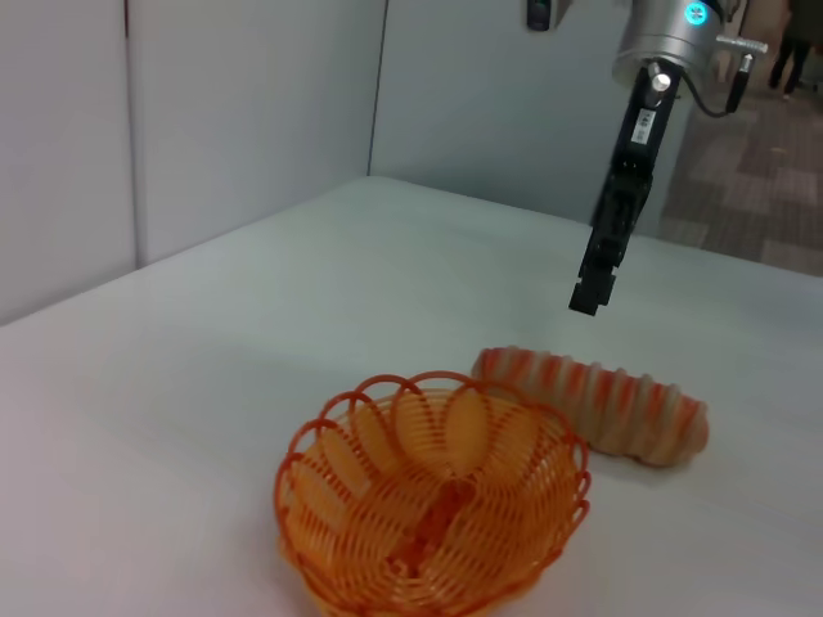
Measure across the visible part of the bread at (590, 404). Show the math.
Real span ≈ 13.4 cm
Opposite edges: (473, 372), (708, 437)
Apparent span = sqrt((708 - 473)^2 + (437 - 372)^2) = 244 px
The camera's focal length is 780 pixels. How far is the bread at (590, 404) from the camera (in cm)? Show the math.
Depth = focal length * real span / apparent span = 780 * 13.4 / 244 = 42.8 cm
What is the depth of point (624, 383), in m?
0.442
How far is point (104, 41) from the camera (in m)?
0.512
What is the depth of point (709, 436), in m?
0.438
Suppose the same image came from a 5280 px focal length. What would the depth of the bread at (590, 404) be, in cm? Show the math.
Depth = focal length * real span / apparent span = 5280 * 13.4 / 244 = 290.0 cm
